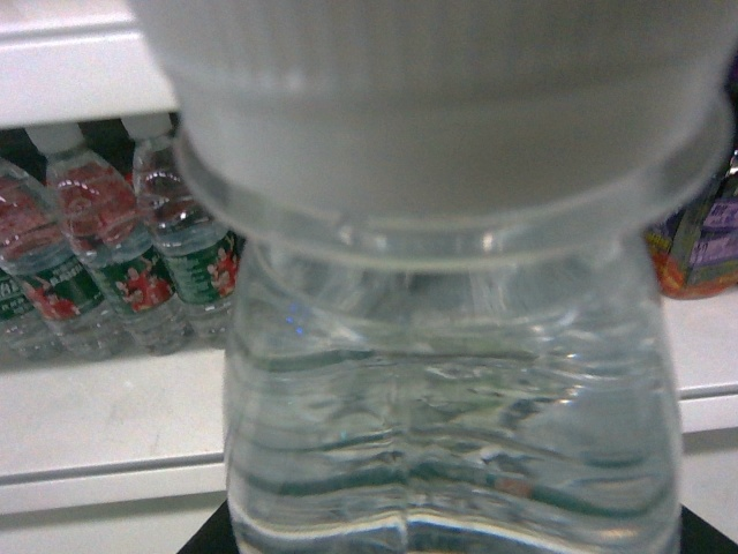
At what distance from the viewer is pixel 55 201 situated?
0.34 metres

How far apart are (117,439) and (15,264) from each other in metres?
0.16

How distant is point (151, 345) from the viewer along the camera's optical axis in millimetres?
428

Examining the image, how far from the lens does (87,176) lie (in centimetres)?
33.8

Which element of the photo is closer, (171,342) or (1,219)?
(1,219)

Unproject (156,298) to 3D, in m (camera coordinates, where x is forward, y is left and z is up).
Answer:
(0.397, 0.191, -0.009)

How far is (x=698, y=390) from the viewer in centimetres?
35.2

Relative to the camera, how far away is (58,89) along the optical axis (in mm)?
176

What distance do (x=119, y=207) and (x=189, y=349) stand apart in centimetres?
15.3

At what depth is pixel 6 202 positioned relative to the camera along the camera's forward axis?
34.1 centimetres

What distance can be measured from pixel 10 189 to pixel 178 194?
0.12 metres

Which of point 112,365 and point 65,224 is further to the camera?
point 112,365

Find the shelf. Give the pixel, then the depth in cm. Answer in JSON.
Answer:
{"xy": [105, 440], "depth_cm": 37.6}

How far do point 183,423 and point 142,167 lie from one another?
20.5 centimetres

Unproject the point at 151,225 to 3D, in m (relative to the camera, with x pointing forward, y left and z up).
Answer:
(0.356, 0.175, 0.048)

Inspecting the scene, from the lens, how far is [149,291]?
0.39m

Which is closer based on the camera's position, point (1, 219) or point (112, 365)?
point (1, 219)

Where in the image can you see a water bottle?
(450,404)

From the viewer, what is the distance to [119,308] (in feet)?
1.31
